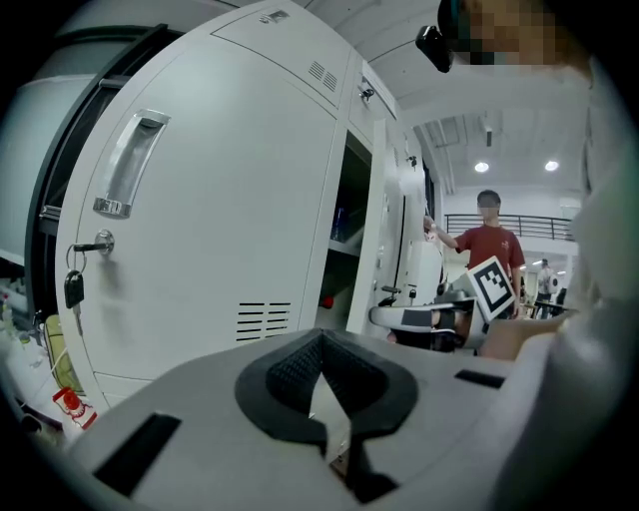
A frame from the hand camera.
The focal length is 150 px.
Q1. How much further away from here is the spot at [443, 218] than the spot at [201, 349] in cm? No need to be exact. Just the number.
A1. 523

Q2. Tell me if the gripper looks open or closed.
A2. I can't tell for sure, because its jaws aren't clearly visible in this view.

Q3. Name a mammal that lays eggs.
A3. The echidna

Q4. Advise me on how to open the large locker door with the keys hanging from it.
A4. Turn the key to unlock it if needed, then grip the silver handle and pull gently.

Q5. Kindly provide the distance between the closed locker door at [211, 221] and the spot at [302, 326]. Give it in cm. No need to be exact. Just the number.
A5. 18

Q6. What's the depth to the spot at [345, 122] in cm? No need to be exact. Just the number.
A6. 24

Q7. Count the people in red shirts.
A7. Just one

